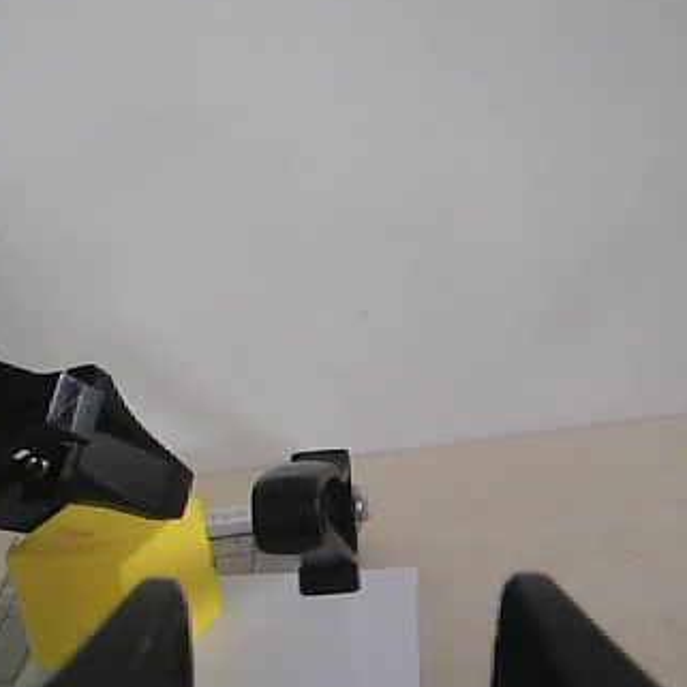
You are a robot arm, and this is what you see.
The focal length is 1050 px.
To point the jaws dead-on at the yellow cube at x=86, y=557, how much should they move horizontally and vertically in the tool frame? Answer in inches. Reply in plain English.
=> In the end effector's frame, pointing the fingers straight at the yellow cube at x=86, y=557 calls for a shift of 4.1 inches to the left and 6.0 inches down.
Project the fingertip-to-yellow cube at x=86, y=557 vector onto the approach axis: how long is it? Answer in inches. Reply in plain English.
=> For the fingertips to be even with the yellow cube at x=86, y=557, the arm must advance 11.0 inches.
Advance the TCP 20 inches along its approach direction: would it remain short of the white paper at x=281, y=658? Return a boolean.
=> false
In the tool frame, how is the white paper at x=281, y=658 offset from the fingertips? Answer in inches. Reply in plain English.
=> In the end effector's frame, the offset from the fingertips to the white paper at x=281, y=658 is 1.0 inches to the left, 8.1 inches down and 11.2 inches forward.
